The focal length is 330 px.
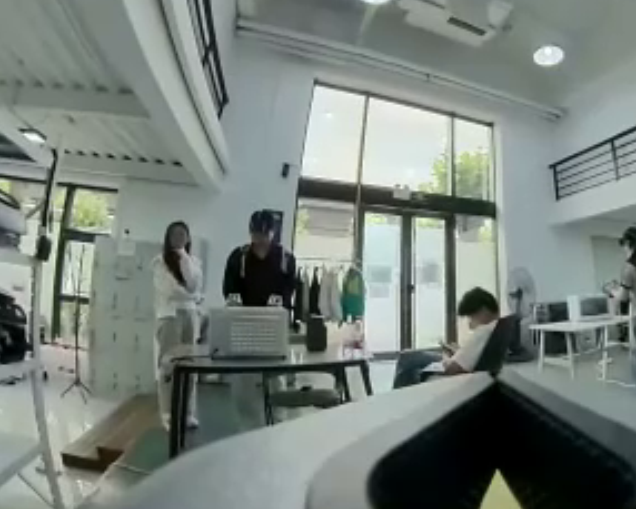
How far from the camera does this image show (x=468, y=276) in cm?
512.4

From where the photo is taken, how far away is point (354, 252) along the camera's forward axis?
16.376 ft

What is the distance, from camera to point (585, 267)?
5.011 m

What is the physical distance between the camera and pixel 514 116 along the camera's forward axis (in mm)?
5237

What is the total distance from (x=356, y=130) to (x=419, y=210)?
1.609 meters

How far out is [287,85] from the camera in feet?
16.386

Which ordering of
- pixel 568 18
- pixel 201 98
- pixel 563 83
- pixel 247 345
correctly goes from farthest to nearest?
pixel 563 83
pixel 568 18
pixel 201 98
pixel 247 345

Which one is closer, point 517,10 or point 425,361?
point 425,361

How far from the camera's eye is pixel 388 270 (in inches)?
198.35

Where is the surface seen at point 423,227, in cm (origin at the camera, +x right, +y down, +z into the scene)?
(161.1, -40.8, 515.5)

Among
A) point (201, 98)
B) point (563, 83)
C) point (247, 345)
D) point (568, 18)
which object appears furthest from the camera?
point (563, 83)

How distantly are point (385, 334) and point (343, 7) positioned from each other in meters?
5.148

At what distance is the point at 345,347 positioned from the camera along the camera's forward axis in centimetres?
215.9

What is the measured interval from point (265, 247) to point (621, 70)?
5.933 metres

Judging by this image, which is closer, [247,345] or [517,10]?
[247,345]

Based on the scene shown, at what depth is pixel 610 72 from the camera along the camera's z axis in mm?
3652

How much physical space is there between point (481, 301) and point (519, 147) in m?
4.796

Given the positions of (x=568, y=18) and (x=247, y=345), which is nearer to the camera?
(x=247, y=345)

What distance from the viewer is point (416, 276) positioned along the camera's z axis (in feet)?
16.589

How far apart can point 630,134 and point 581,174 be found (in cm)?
120.0

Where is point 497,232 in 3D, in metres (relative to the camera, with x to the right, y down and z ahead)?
(2.959, -0.339, 5.156)

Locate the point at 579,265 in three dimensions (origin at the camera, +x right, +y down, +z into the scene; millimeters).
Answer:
(4747, 351, 5009)

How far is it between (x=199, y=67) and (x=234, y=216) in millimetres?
2277
